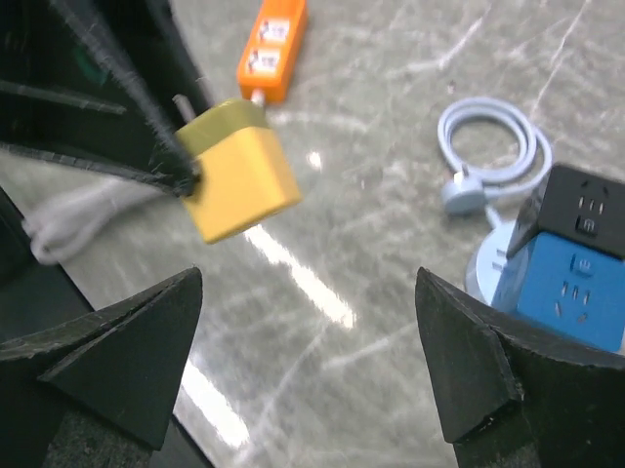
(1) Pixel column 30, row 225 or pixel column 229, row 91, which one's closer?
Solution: Pixel column 30, row 225
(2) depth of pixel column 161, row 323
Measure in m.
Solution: Around 0.115 m
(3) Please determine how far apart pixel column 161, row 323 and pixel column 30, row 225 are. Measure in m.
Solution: Around 0.343 m
